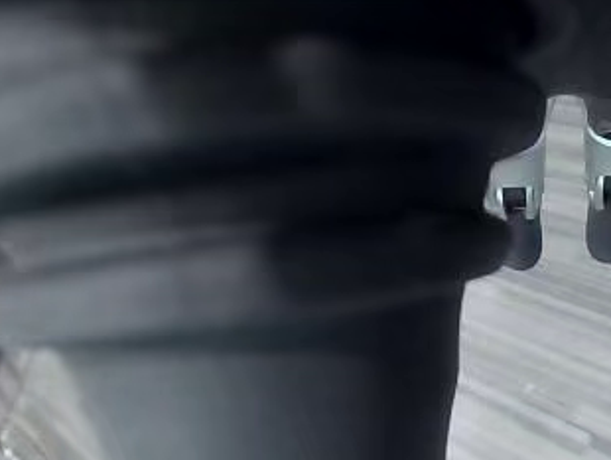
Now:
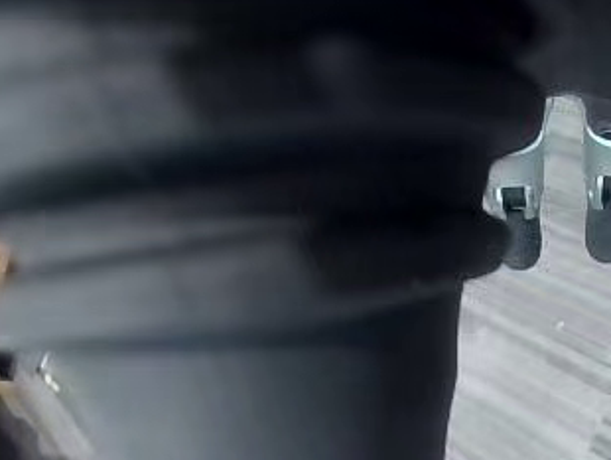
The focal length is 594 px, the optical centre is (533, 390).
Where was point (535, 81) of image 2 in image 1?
on the gripper
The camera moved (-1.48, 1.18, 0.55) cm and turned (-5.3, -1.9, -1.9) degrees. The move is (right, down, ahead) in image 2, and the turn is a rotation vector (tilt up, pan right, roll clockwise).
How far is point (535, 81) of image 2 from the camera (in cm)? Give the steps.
Same point in image 1: it moves with the camera, so can't triangulate
Depth ~ 6.1 cm
